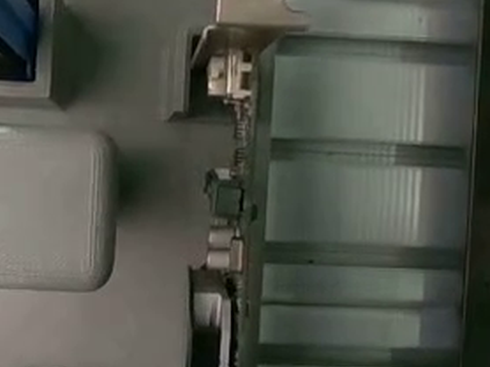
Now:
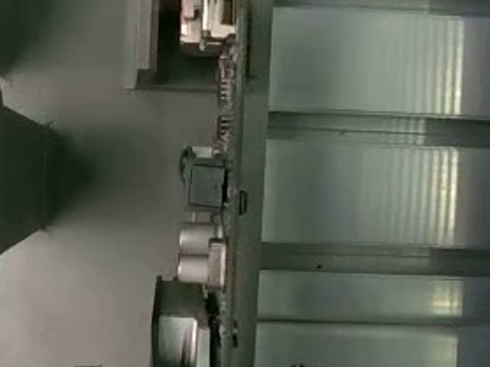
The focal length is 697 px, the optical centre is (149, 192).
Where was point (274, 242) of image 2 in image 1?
[275, 241]
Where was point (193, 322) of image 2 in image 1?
[218, 296]
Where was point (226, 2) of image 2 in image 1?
[243, 74]
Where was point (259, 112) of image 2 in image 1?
[265, 141]
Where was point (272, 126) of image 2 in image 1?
[274, 149]
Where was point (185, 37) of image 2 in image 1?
[212, 91]
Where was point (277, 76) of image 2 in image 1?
[278, 112]
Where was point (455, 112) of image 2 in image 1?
[418, 139]
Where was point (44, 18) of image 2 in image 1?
[97, 65]
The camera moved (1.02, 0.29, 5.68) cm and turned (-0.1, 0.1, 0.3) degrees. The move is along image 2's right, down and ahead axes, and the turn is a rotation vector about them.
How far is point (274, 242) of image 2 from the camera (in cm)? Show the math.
In image 1: (275, 241)
Lens distortion: small
Without the rotation = (275, 241) rotated by (0.1, -0.1, -0.3) degrees = (274, 239)
Shift in y = 239 − 242 = -3 px, too small to triangulate
Estimated depth ≈ 21.0 cm
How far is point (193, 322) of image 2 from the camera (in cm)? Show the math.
In image 1: (218, 296)
Lens distortion: small
Without the rotation = (218, 296) rotated by (0.1, -0.1, -0.3) degrees = (217, 294)
Shift in y = 294 − 322 = -28 px
Pixels from centre = 294 − 192 = 102 px
Depth = (focal length × move down − pixels from centre × move ahead) / shift = (697 × 0.29 − 102 × 5.68) / (-28) = (202.13 − 579.36) / (-28) = -377.23 / (-28) = 13.5 cm
